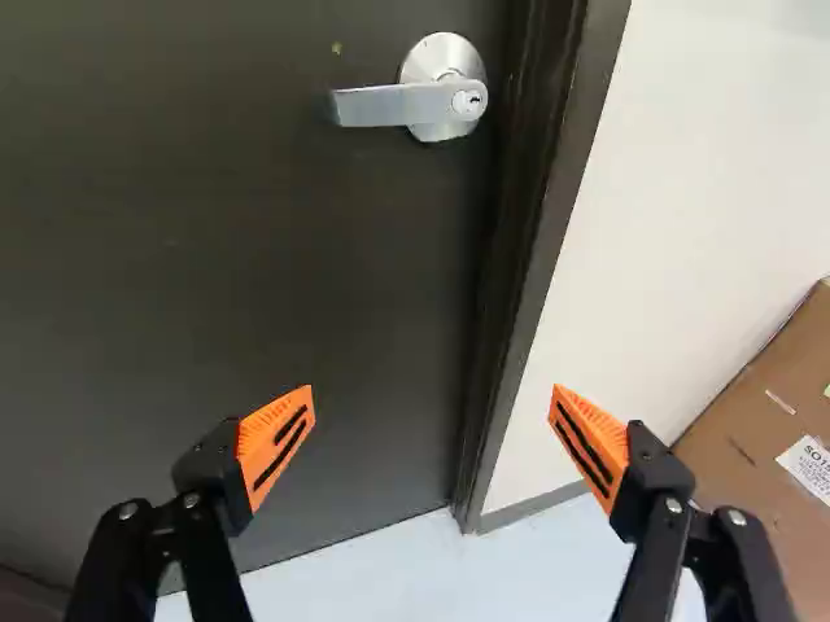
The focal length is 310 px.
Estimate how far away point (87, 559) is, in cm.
8.6
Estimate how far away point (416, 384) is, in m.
0.534
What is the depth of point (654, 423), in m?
0.791
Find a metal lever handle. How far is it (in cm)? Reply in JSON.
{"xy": [448, 100], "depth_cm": 23.5}
